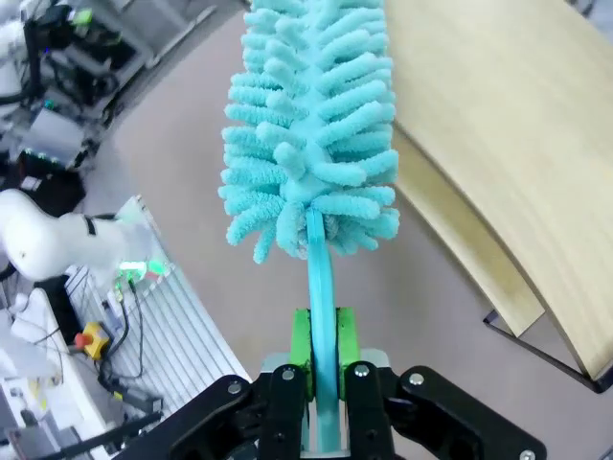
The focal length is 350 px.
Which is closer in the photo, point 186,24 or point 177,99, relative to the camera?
point 177,99

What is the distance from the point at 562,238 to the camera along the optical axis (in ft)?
0.54

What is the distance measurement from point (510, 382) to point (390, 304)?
0.781ft

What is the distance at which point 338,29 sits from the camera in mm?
129

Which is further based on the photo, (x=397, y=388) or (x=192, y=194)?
(x=192, y=194)

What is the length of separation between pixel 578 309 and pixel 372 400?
15.3 cm

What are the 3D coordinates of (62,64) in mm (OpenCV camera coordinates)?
(-1447, -1018, 1489)

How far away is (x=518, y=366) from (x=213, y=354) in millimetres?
628

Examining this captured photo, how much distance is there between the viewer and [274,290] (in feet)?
1.86

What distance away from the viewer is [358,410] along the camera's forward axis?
0.09m

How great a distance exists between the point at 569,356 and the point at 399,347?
0.29 metres

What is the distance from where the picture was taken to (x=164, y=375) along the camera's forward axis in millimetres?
775

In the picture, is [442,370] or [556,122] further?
[442,370]

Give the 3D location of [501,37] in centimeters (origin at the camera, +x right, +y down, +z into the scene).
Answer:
(13.6, -14.0, 18.7)

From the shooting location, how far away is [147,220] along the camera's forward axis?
0.82 meters

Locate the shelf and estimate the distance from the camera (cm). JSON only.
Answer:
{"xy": [499, 144], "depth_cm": 18.2}

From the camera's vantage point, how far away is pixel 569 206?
164mm

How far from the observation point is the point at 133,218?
2.710 ft

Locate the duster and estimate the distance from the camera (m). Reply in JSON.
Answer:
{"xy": [311, 125], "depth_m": 0.131}
